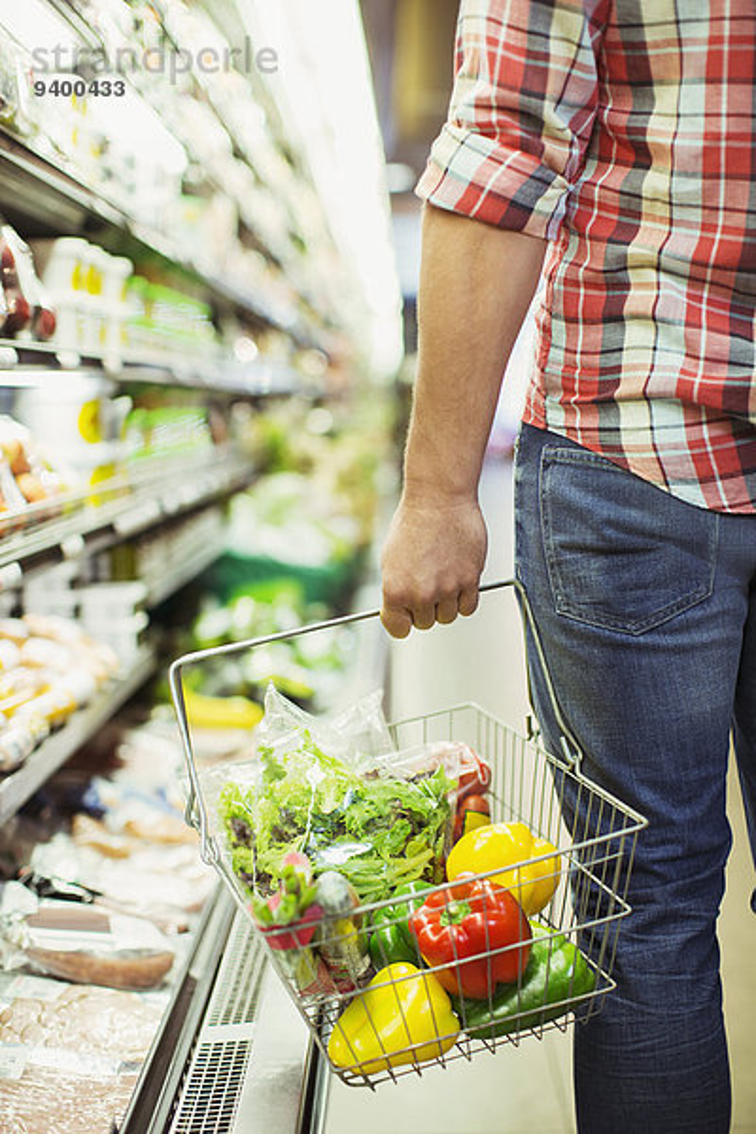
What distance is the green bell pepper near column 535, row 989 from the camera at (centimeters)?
120.2
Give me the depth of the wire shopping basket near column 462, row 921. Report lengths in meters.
1.176
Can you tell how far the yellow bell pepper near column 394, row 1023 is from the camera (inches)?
46.4
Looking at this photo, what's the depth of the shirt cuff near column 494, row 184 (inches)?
46.1
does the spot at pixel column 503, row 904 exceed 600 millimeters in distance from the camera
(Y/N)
Y
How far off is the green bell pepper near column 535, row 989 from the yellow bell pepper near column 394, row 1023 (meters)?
0.114
